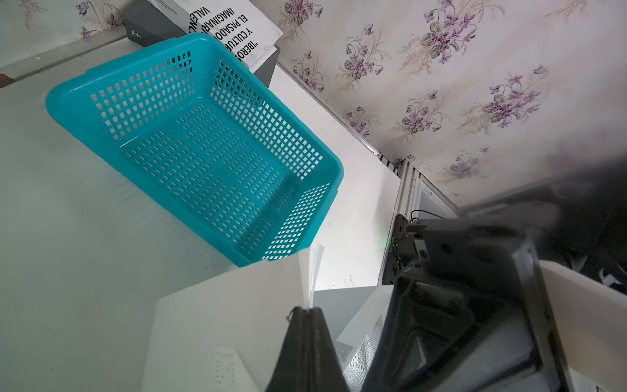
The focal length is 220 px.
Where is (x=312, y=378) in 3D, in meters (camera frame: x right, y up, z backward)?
(0.001, -0.048, -0.061)

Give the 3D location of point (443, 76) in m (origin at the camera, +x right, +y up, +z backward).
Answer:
(0.345, 0.280, -0.565)

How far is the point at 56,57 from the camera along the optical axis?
369 millimetres

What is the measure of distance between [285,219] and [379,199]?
30.8 cm

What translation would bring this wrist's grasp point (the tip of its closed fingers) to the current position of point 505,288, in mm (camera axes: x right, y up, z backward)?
(92, 9, -8)

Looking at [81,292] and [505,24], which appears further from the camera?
[505,24]

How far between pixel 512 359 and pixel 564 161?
783 millimetres

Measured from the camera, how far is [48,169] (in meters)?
0.302

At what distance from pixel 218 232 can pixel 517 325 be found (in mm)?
373

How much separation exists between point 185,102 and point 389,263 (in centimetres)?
56.2

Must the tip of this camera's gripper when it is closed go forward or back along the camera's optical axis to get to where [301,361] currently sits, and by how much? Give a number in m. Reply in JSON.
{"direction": "back", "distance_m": 0.029}

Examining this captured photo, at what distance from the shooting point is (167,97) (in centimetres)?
38.5

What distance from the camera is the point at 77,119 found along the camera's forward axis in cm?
26.8

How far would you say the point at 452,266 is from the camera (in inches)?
5.02

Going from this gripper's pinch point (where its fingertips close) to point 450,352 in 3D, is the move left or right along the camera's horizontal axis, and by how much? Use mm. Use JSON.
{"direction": "right", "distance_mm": 63}

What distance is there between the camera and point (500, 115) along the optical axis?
1.880ft

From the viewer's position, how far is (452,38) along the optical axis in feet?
1.673

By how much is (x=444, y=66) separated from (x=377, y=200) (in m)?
0.356

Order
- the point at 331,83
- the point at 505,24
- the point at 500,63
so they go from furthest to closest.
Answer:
the point at 331,83, the point at 500,63, the point at 505,24

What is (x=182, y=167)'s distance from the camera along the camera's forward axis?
1.267 feet

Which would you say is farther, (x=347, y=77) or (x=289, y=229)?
(x=347, y=77)

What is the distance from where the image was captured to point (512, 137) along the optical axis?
23.43 inches

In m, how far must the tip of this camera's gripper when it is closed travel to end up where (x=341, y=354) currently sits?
0.102

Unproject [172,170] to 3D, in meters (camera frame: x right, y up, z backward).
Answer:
(-0.234, 0.036, -0.376)

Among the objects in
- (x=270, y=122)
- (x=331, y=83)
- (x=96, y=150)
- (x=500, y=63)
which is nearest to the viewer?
(x=96, y=150)

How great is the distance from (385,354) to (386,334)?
0.011 meters

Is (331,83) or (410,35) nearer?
(410,35)
